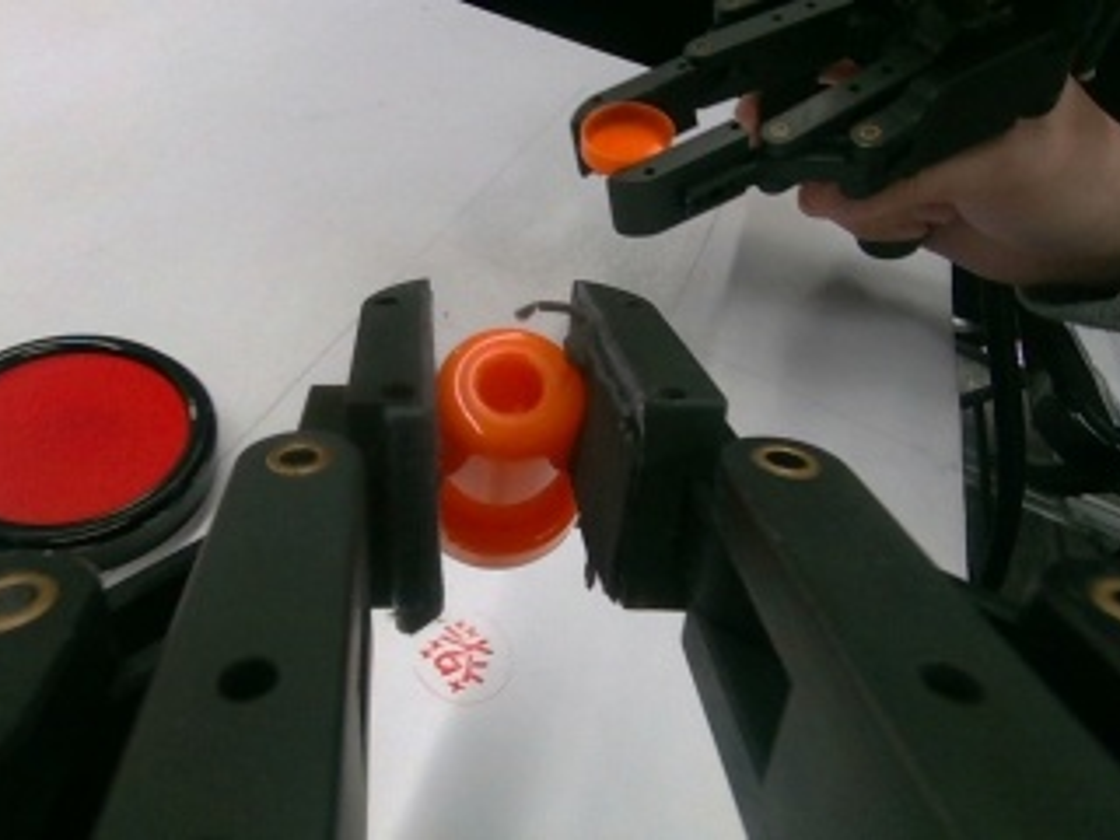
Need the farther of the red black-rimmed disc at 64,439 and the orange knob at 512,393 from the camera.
The red black-rimmed disc.
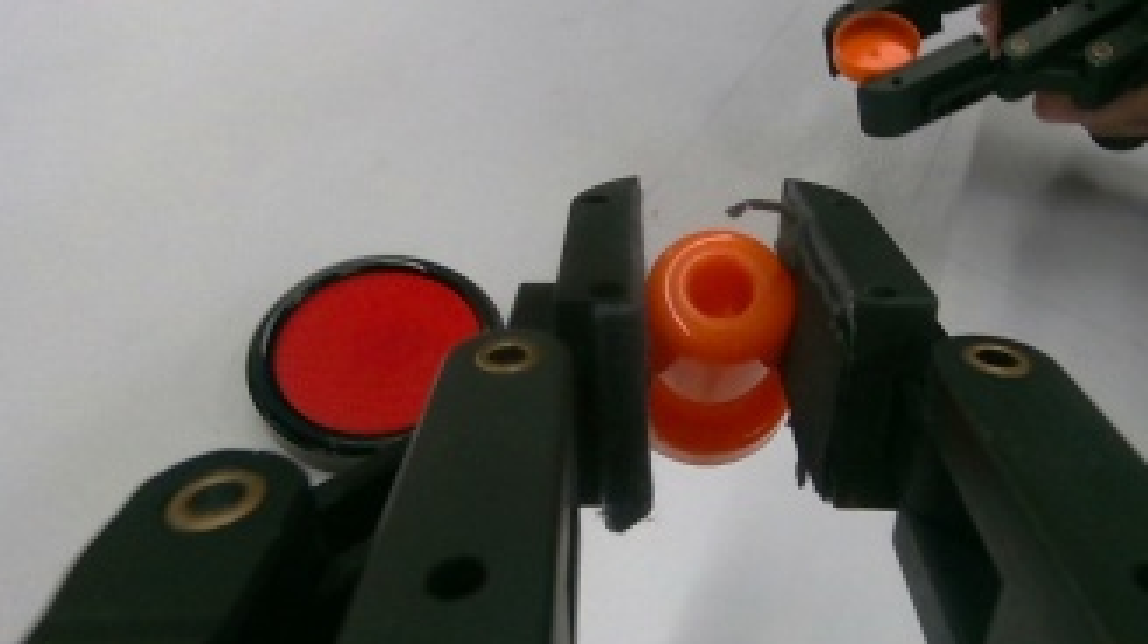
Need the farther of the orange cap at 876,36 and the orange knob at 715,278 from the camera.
The orange cap.
